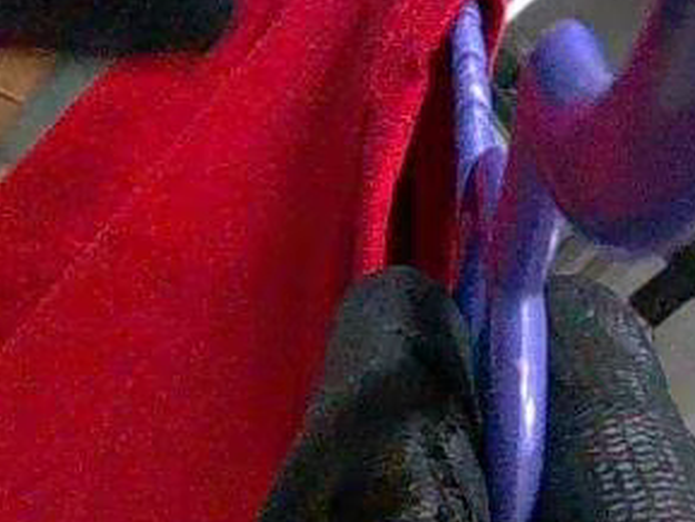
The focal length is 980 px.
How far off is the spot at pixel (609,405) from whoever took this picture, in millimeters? About 66 millimeters
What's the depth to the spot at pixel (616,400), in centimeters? About 6.6 centimeters
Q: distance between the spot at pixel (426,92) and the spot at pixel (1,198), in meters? About 0.126 meters
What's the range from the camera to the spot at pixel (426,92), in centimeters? About 12.0 centimeters
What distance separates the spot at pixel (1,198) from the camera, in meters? About 0.213 meters
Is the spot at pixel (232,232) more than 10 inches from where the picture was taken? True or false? False
